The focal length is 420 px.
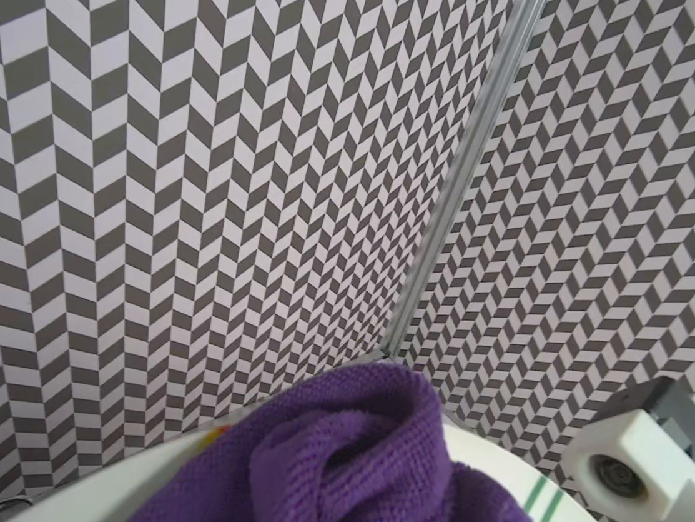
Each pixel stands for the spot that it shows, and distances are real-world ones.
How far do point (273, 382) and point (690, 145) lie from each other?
659 millimetres

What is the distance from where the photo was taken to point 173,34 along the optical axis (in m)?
0.33

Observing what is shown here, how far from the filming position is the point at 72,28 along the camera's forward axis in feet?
0.95

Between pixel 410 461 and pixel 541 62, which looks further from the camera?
pixel 541 62

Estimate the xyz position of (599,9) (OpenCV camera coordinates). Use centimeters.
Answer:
(33.5, -31.1, 61.1)

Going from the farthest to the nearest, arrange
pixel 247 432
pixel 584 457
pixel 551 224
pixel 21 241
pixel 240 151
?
1. pixel 551 224
2. pixel 240 151
3. pixel 21 241
4. pixel 584 457
5. pixel 247 432

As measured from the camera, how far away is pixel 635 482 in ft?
0.51

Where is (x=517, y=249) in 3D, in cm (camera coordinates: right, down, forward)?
(28.5, -1.4, 72.4)

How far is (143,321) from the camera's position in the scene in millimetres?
444

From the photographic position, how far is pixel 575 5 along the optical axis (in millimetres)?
627

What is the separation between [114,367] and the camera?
0.44 meters

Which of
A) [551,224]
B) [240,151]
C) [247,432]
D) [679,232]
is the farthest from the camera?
[551,224]

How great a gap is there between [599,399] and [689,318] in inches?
6.82

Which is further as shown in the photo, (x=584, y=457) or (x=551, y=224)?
(x=551, y=224)

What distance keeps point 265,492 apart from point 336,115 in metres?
0.47

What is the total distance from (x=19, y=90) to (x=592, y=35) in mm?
669

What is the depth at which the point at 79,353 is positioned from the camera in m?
0.41

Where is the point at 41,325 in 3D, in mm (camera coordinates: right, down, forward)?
(-281, 56, 369)

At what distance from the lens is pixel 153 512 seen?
8.3cm

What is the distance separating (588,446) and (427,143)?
22.27 inches

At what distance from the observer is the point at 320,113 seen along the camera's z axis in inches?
18.81

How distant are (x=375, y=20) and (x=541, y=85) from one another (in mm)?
323

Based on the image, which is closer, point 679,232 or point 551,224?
point 679,232
